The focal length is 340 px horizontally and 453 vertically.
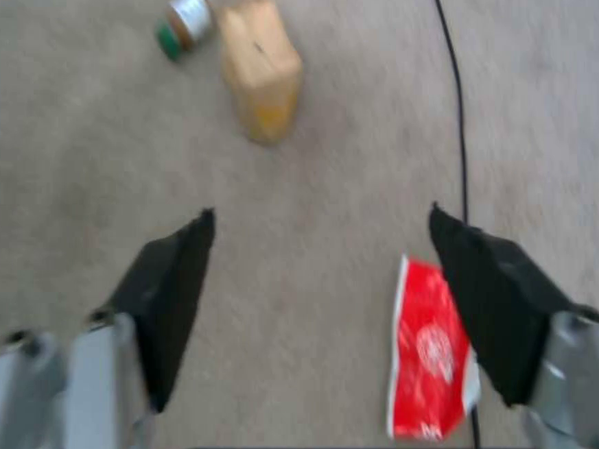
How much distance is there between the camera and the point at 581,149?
1.793 feet

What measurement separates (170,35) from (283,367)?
433mm

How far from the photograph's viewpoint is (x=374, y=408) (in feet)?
1.338

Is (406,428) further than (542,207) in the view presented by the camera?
No

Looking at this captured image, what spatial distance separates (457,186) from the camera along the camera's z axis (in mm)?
516

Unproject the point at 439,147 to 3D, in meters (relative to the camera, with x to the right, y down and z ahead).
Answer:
(0.222, -0.092, 0.538)

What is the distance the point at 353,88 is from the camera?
572mm

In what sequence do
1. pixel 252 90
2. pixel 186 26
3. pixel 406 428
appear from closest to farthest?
pixel 406 428 → pixel 252 90 → pixel 186 26

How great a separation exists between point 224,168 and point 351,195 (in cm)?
19.5

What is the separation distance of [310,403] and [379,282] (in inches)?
5.95

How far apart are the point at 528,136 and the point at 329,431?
0.475 meters

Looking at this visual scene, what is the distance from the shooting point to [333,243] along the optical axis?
478mm

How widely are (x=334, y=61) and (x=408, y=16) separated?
17.0 cm

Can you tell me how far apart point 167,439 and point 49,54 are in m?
0.520

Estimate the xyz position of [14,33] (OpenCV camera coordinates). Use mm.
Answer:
(-496, -249, 582)

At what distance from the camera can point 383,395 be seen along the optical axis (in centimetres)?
41.3

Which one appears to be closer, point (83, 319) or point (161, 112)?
point (83, 319)

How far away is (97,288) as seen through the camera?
0.443 metres

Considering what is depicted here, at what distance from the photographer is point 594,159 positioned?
0.541 m

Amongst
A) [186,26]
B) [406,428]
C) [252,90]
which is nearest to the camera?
[406,428]

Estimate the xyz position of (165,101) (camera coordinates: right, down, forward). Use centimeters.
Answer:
(-21.9, -14.9, 54.5)

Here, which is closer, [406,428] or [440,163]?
[406,428]

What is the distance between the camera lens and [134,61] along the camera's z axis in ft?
1.865
